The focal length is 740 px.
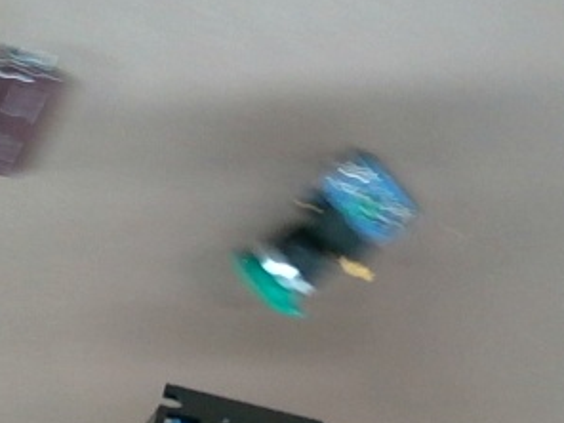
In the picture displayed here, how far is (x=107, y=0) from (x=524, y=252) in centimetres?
22.5

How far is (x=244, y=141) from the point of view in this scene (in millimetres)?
347

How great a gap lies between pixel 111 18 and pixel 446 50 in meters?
0.149

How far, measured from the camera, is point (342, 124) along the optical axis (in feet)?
1.132

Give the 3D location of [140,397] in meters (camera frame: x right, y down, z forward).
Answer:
(-0.074, 0.097, 0.375)

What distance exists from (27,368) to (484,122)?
0.256 metres

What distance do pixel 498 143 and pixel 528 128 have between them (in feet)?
0.049

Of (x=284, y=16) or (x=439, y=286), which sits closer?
(x=284, y=16)

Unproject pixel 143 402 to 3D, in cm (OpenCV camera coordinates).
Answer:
(-7.2, 10.0, 37.6)

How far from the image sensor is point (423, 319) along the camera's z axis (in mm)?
364

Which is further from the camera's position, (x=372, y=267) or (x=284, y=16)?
(x=372, y=267)

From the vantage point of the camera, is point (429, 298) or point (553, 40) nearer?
point (553, 40)

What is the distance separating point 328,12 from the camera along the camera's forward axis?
33.5cm

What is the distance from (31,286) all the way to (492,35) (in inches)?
9.73

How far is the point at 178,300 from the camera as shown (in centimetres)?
36.4

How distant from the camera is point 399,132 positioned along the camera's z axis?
345 millimetres

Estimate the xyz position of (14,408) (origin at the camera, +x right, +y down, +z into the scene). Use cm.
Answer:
(-14.2, 10.4, 37.8)

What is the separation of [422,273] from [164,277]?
12.6 centimetres

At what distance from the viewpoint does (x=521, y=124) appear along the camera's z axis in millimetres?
344

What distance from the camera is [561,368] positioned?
369mm

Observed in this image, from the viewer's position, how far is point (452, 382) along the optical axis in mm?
371
